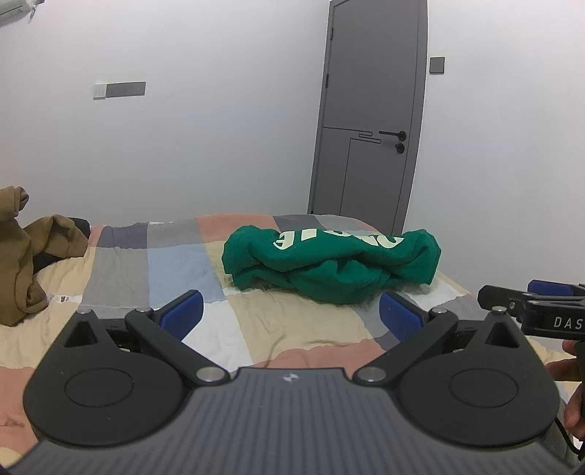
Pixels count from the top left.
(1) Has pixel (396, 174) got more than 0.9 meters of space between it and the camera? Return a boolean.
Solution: True
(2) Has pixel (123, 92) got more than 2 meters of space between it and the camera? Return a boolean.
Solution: False
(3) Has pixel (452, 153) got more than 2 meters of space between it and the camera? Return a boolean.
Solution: False
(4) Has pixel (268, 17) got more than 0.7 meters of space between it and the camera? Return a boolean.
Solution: True
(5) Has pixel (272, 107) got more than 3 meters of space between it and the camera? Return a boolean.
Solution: False
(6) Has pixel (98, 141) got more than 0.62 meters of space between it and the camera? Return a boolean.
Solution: True
